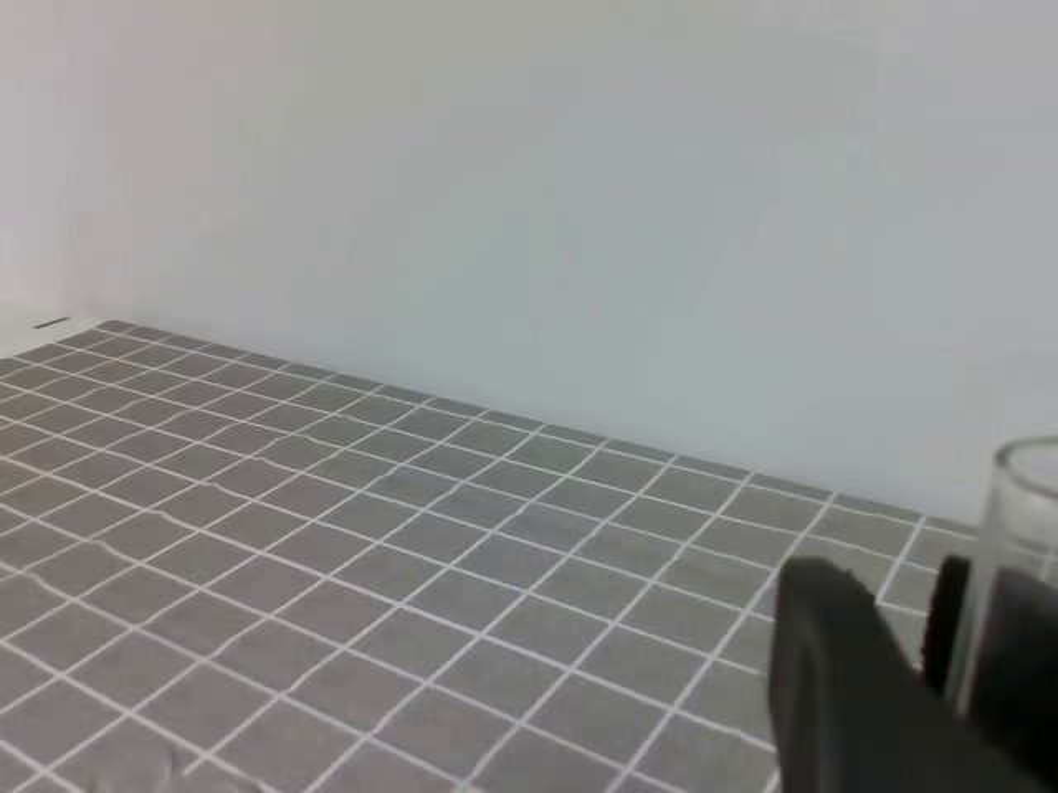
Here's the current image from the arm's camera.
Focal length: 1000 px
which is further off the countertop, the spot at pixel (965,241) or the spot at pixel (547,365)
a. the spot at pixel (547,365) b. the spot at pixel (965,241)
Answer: b
